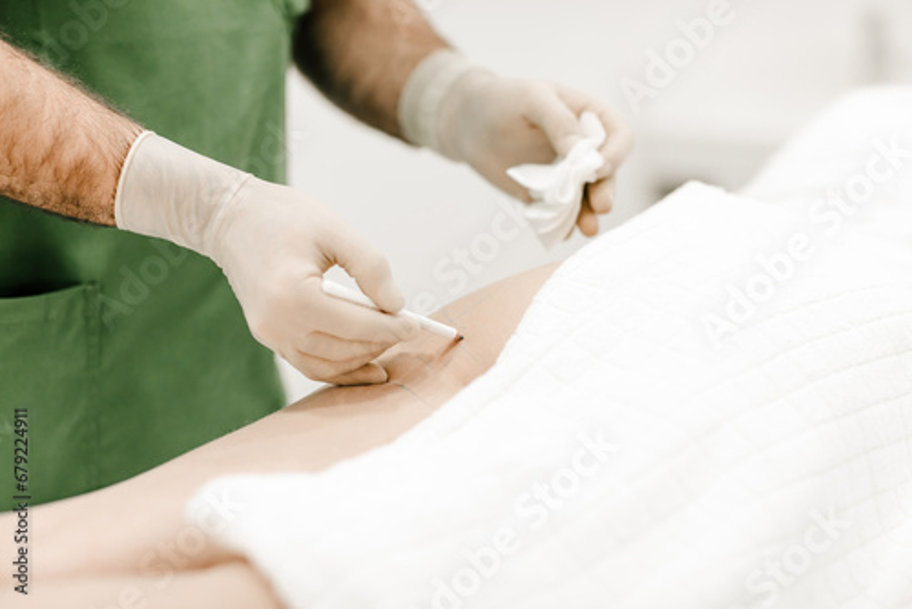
- Which one is farther, camera-wise: the white marking pen at <404, 312> or the crumpled tissue at <560, 185>?
- The crumpled tissue, by depth.
- depth of the white latex glove at <269, 256>
A rough figure will do.
- Depth: 92cm.
- Estimate the camera's range to the point at <10, 139>. A rough figure will do.
- Its depth is about 89cm.
- Tell me how far into the scene the point at <526, 358> sits, measured from the camera. A rough figure will do.
- Estimated at 85cm.
- Find the depth of the point at <84, 327>. A rough figure will do.
- 105cm.
- Guess how far the point at <577, 495> is from the lens. A rough figure will do.
- About 77cm from the camera.
- Compute the norm of the vector from the crumpled tissue at <560, 185> to the white latex glove at <269, 256>. A rough figure will do.
- About 27cm, straight-line.
